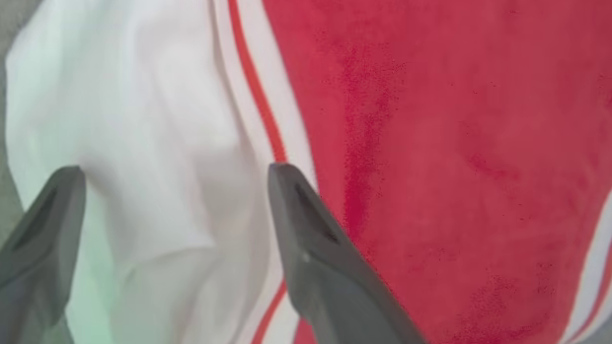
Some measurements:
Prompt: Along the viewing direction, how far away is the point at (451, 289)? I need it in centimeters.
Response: 15.1cm

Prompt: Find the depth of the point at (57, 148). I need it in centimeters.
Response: 10.6cm

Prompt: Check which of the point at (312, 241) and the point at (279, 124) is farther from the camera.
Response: the point at (279, 124)

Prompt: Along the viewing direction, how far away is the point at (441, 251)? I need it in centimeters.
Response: 14.9cm

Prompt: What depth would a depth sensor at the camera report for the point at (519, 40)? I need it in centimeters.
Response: 15.9cm

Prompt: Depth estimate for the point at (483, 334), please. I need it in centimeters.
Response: 15.6cm

